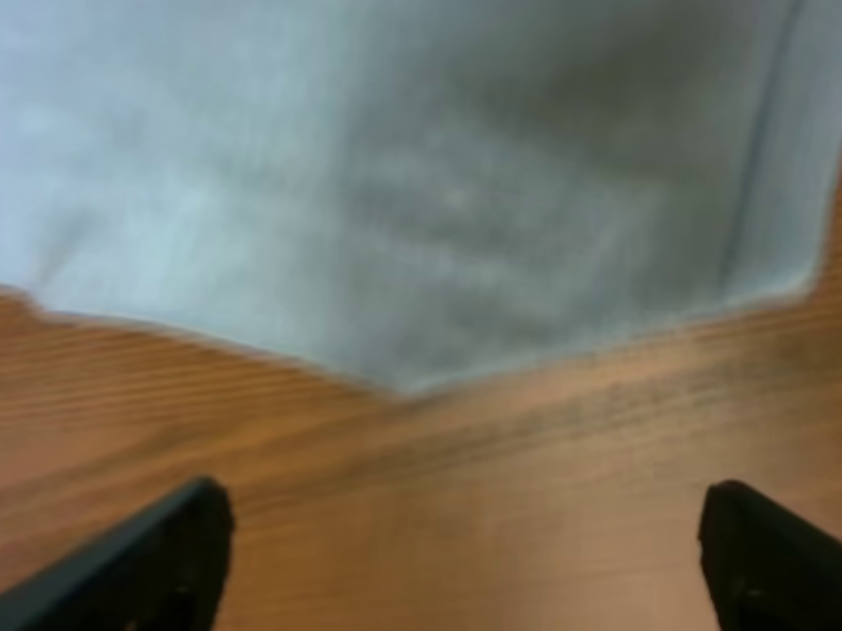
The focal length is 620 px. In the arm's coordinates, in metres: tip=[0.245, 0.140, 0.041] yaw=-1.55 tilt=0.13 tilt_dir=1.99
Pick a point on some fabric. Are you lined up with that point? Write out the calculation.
Fabric: at (418, 164)
Where the gripper would land: (492, 332)
Offset right in the image ≈ -0.015 m
Offset up in the image ≈ 0.038 m
Image right, in the arm's axes = (cos(yaw), sin(yaw)) = (cos(-1.55), sin(-1.55)) = (0.021, -1.000)
Image up, in the arm's axes = (-sin(yaw), cos(yaw)) = (1.000, 0.021)
Move = offset right × image right + offset up × image up = -0.015 × (0.021, -1.000) + 0.038 × (1.000, 0.021) = (0.038, 0.016) m
Goal = tip + move = (0.245, 0.140) + (0.038, 0.016) = (0.283, 0.156) m
Distance to move = √(0.038² + 0.016²) = 0.041 m
Lined up (within 0.02 m)? 0.041 ≥ 0.02, so no
